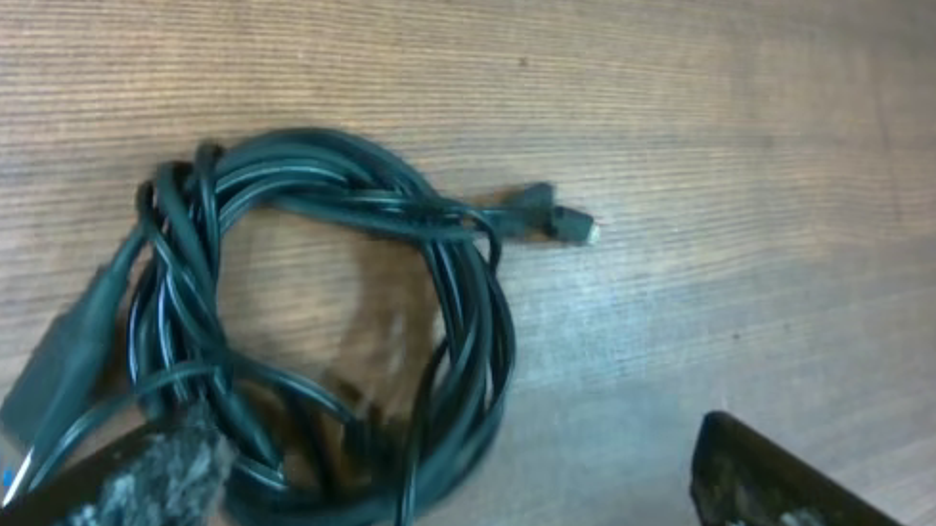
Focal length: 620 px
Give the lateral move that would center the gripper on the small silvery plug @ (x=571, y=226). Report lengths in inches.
Right by 1.3 inches.
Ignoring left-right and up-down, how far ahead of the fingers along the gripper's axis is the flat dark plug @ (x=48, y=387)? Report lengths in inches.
Around 0.9 inches.
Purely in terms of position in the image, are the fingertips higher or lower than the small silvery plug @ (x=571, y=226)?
Lower.
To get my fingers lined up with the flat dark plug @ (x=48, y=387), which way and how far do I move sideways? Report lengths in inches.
Left by 3.1 inches.
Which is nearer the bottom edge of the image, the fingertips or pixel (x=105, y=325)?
The fingertips.
